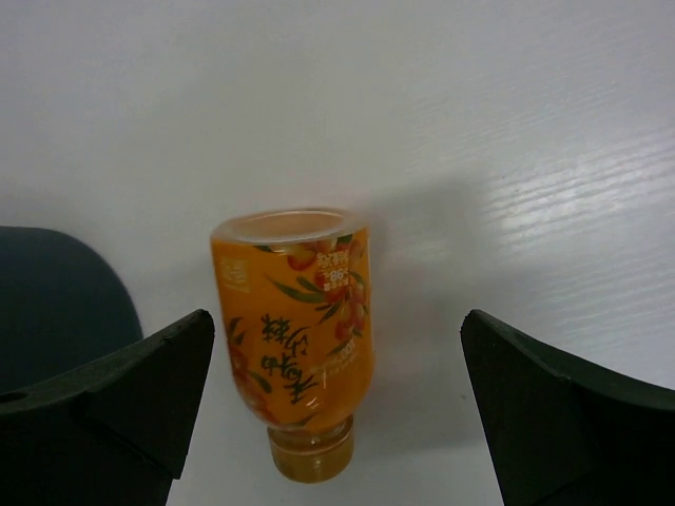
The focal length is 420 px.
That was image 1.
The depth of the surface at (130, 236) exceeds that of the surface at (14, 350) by 2.6 inches.
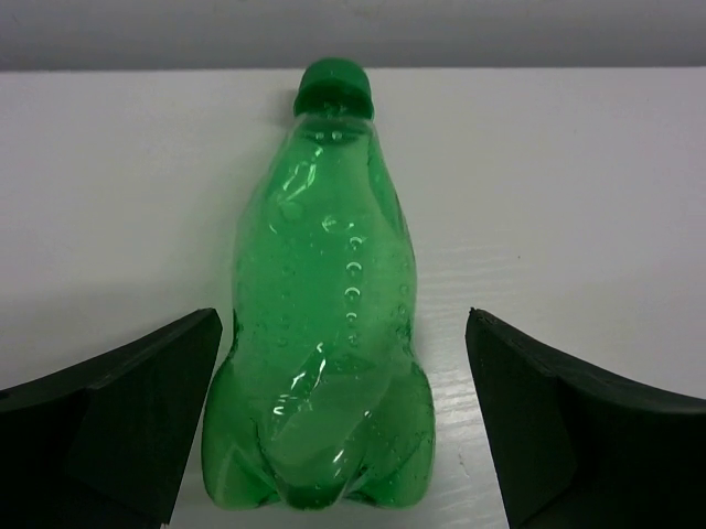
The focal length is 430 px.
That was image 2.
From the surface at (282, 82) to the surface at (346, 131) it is 2.6 inches.
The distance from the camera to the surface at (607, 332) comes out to 7.5 inches.
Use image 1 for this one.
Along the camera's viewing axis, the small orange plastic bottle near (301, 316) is 5.6 inches out.
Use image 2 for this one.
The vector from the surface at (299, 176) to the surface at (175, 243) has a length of 2.5 inches.
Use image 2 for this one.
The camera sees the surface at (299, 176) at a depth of 5.2 inches.
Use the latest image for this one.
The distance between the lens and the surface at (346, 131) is 5.8 inches.
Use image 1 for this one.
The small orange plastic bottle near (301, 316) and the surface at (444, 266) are 3.2 inches apart.
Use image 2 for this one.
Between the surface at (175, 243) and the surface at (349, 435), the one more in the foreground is the surface at (349, 435).
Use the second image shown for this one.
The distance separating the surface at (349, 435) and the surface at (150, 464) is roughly 1.9 inches.
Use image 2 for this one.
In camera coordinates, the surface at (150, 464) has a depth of 4.0 inches.
